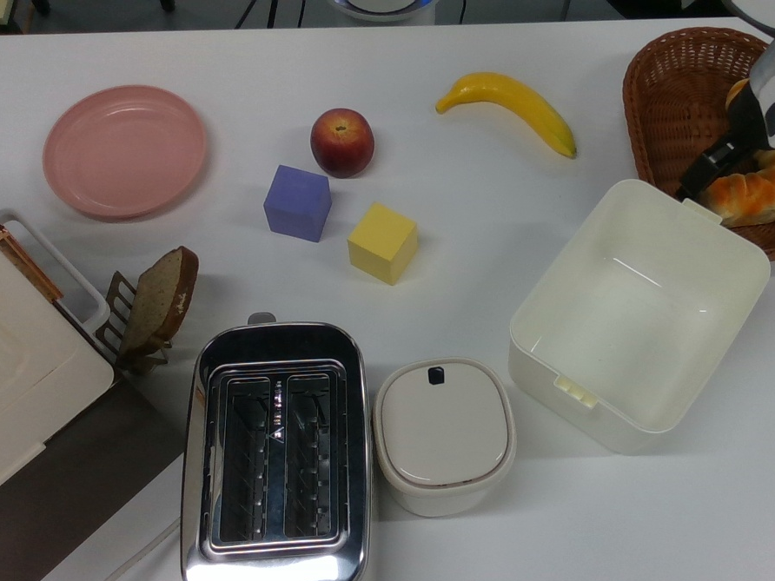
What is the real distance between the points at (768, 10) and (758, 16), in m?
0.011
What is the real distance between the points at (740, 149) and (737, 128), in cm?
3.1
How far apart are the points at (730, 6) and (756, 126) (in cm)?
13.4
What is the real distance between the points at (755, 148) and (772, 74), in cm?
9.3
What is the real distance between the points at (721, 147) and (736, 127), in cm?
2.8
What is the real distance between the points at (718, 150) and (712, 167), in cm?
2.3
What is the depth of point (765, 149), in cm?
82.9
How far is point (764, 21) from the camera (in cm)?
70.8
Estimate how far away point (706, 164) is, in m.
0.842
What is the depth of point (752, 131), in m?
0.813
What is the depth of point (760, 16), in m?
0.707
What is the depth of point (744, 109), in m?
0.811
